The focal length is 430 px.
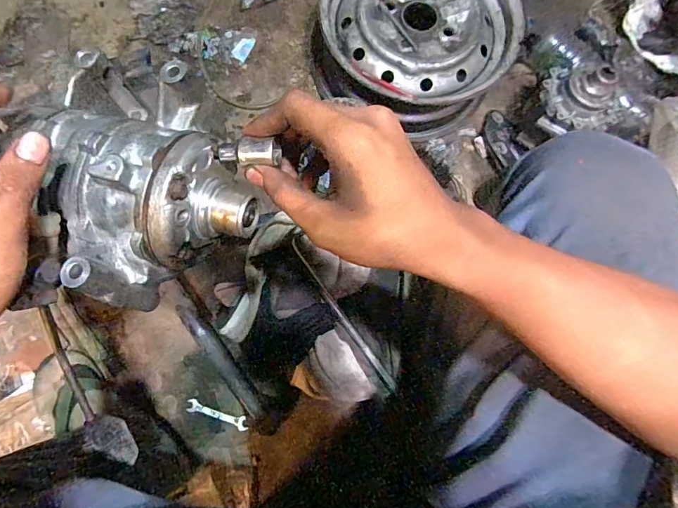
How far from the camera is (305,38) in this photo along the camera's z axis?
0.845 m

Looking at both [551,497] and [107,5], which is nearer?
[551,497]

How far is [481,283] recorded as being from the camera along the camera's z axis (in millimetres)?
261

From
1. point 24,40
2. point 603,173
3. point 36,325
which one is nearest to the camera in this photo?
point 603,173

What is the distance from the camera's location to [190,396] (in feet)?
2.309

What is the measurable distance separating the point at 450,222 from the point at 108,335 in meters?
0.652

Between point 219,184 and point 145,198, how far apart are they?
0.165ft

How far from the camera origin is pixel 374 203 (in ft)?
0.757

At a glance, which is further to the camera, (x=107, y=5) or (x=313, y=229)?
(x=107, y=5)

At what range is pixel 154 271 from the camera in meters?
0.272

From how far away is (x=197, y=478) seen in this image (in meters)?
0.657

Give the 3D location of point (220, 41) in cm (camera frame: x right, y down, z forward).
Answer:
(-24.5, -44.1, 82.7)

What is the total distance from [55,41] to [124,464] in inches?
31.78

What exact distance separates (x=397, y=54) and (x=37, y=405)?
31.72 inches

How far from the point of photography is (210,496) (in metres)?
0.639

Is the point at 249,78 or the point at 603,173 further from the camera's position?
the point at 249,78

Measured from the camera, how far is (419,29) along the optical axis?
2.450 feet

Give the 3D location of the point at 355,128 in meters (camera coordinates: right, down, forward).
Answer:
(0.007, -0.065, 0.216)

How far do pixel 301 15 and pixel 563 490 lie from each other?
2.856ft

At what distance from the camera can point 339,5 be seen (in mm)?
743

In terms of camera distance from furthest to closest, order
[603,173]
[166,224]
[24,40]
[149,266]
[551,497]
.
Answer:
[24,40]
[551,497]
[603,173]
[149,266]
[166,224]

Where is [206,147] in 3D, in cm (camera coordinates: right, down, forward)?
(-8.3, -6.6, 25.2)

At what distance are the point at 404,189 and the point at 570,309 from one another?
0.388 feet
